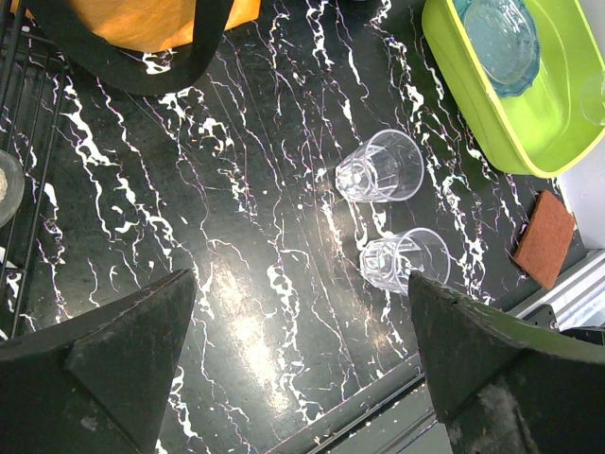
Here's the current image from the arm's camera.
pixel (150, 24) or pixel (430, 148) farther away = Pixel (430, 148)
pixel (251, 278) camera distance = 0.441 metres
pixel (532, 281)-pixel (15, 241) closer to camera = Pixel (15, 241)
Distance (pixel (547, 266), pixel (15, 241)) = 0.757 metres
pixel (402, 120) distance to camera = 0.545 metres
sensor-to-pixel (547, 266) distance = 0.632 metres
